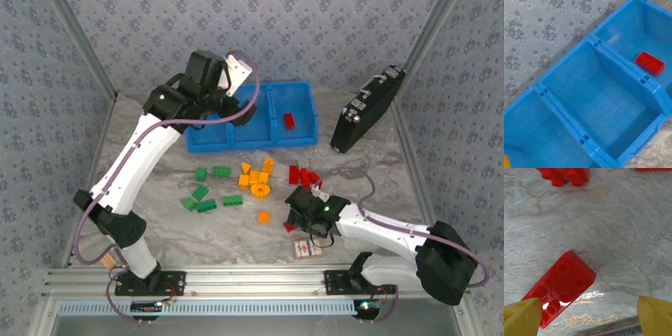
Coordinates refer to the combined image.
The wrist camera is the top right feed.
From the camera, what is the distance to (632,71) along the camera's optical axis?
1.283 feet

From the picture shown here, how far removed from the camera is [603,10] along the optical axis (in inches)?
22.78

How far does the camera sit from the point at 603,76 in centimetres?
53.4

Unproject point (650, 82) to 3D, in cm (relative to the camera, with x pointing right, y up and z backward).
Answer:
(11.3, 0.2, -36.9)

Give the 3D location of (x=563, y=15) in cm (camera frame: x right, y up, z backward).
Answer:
(-5.9, 16.6, -51.9)

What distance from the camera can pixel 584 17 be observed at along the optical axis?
0.557 metres

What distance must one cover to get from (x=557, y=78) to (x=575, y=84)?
62mm

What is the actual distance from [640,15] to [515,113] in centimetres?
36.6

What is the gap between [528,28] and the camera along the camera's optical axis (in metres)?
0.489

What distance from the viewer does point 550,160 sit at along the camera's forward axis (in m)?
0.482

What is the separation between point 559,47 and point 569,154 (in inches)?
10.96

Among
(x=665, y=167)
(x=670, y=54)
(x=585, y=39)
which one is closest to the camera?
(x=665, y=167)

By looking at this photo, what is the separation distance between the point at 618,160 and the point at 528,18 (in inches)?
13.88

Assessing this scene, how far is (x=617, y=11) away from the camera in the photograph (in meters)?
0.467

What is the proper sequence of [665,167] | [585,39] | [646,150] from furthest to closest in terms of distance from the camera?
[585,39] → [646,150] → [665,167]

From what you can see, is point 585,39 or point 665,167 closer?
point 665,167

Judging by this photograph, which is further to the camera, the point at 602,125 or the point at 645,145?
the point at 602,125

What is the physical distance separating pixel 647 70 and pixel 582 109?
7.23 inches

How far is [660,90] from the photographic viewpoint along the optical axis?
14.33 inches

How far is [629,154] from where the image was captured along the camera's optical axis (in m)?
0.382

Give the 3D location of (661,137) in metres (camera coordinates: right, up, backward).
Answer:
(0.156, -0.113, -0.427)

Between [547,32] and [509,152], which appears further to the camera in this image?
[547,32]

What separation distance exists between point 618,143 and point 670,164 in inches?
4.46
